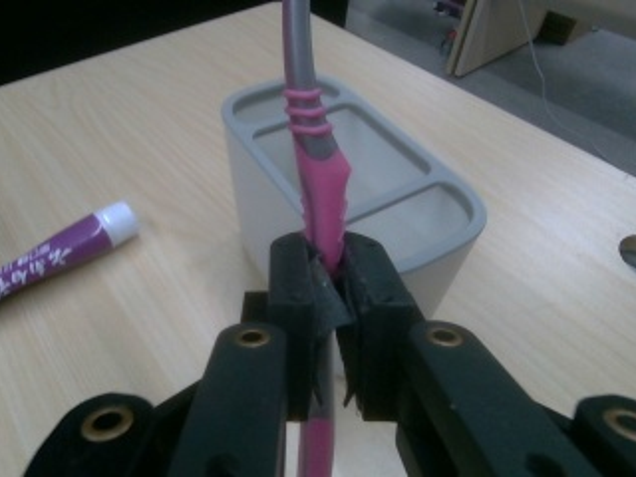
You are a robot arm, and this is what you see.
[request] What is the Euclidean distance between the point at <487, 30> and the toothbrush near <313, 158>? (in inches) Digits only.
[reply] 71.6
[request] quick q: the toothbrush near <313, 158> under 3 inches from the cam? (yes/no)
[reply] no
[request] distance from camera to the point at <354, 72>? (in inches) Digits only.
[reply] 19.3
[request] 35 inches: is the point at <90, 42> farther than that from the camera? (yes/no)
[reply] no
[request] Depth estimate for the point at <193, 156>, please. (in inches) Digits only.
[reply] 15.0
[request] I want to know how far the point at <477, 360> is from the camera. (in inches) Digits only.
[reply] 2.6
